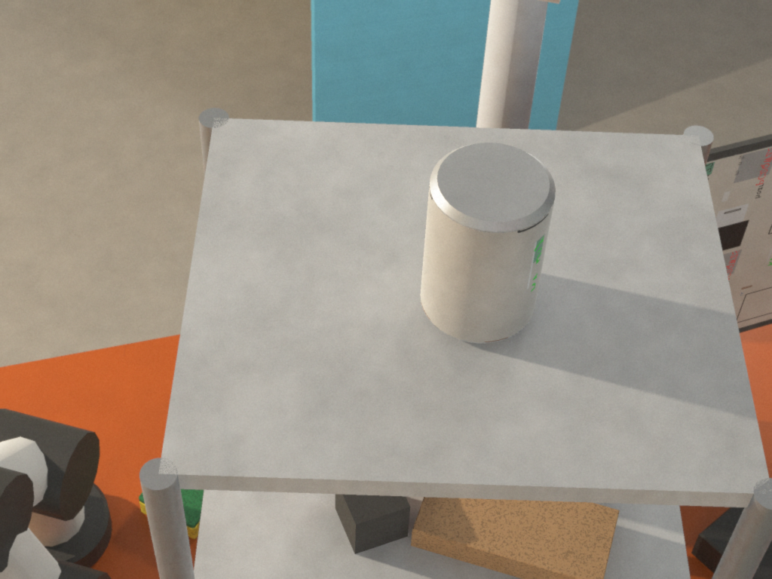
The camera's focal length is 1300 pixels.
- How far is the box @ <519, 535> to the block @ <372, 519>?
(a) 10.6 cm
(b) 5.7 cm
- a
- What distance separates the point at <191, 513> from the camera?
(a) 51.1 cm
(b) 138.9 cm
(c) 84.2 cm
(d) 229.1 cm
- b
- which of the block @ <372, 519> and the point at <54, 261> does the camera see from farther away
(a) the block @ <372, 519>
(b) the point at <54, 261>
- b
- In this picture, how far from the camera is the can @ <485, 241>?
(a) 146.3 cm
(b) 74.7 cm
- b
